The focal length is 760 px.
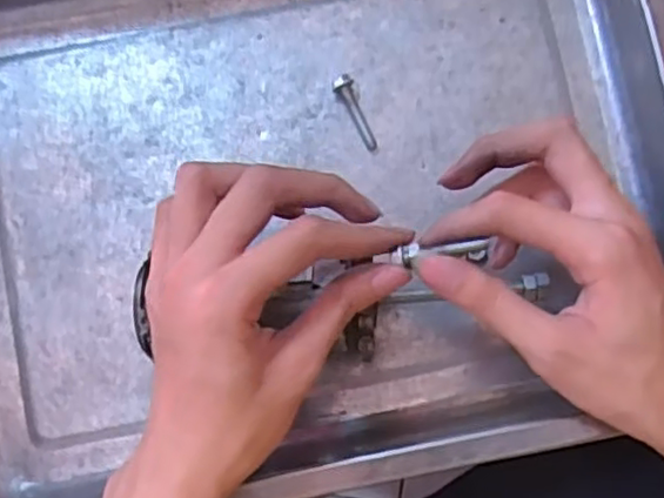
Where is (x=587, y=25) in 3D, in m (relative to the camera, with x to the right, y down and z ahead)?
(0.135, -0.118, 0.403)

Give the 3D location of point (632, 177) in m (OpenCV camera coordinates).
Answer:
(0.153, -0.036, 0.384)

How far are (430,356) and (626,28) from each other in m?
0.19

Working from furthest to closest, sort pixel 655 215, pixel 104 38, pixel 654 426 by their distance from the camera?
pixel 104 38
pixel 655 215
pixel 654 426

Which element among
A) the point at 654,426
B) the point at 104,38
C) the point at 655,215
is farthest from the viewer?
the point at 104,38

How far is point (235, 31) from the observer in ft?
1.36

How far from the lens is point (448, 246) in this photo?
1.003 ft

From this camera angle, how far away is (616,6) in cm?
38.4

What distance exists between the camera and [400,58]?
0.41 m

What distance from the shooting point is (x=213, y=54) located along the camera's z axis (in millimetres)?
411

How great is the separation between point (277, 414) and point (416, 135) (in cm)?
17.5

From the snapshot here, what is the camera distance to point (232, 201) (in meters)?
0.30

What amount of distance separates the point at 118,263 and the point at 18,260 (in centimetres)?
5.1

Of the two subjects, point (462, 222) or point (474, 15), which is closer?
point (462, 222)

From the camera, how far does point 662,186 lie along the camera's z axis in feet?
1.21

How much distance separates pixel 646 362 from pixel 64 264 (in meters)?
0.28

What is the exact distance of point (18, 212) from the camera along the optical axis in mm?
399

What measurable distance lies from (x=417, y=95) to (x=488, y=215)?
0.13 metres

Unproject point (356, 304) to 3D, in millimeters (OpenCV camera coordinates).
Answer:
(10, 23, 311)

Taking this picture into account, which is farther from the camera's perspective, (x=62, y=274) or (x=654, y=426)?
(x=62, y=274)

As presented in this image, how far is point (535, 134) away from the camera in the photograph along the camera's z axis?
1.028 ft

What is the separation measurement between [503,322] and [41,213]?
24.4 cm
